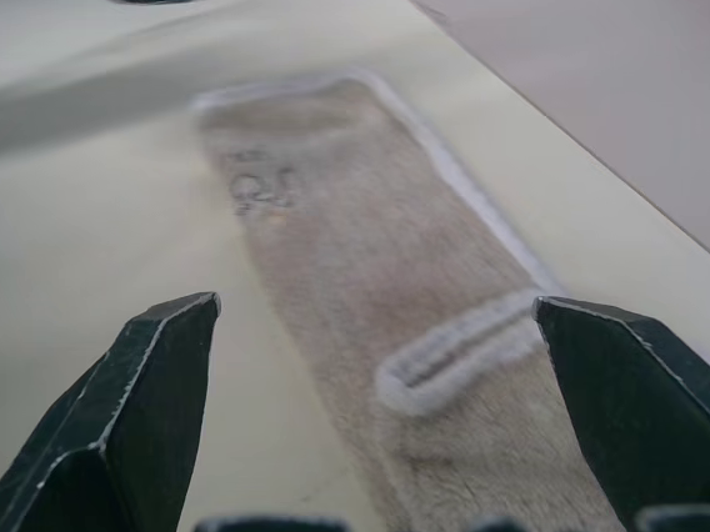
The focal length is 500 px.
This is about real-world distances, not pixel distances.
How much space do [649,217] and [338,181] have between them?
0.504ft

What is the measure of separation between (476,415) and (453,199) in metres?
0.111

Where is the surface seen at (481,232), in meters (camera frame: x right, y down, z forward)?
(0.058, -0.015, 0.229)

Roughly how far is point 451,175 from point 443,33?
0.147m

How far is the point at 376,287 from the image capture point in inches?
8.23

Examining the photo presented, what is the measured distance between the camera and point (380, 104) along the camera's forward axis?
0.288 m

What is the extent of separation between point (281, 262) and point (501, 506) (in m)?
0.127

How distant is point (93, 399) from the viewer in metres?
0.061

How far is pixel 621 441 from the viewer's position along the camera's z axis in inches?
2.98

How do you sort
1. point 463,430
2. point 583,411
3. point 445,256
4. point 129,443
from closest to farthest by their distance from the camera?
1. point 129,443
2. point 583,411
3. point 463,430
4. point 445,256

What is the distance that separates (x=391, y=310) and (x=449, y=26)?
243 millimetres

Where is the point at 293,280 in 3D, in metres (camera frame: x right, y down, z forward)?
(-0.027, 0.006, 0.214)

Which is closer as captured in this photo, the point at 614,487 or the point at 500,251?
the point at 614,487

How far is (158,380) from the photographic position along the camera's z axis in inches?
2.71

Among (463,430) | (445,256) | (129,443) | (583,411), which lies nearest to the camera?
(129,443)

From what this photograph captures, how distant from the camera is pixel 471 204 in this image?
0.790 ft

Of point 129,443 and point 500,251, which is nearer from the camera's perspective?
point 129,443

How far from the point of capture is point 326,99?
28.8cm

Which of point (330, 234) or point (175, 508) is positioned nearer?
point (175, 508)

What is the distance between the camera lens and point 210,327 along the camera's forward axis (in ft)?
0.329

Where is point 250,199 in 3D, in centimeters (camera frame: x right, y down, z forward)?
(-5.2, -3.3, 24.1)

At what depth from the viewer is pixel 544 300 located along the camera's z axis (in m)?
0.106
